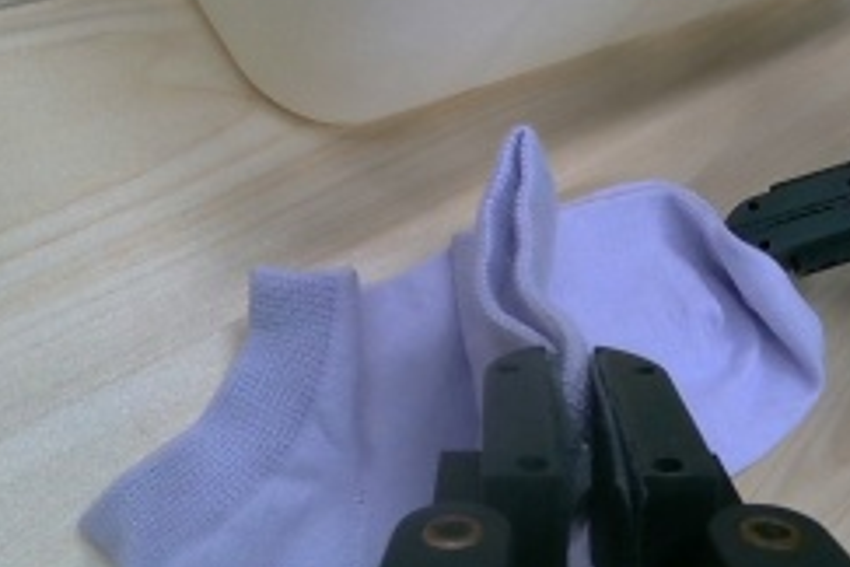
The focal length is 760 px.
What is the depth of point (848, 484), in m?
0.23
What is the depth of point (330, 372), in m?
0.16
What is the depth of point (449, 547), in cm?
7.0
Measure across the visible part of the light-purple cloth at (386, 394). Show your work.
Real span ~ 17.0 cm
Endpoints: (88, 512), (752, 251)
Span in the image = sqrt((752 - 88)**2 + (512 - 251)**2) = 713 px
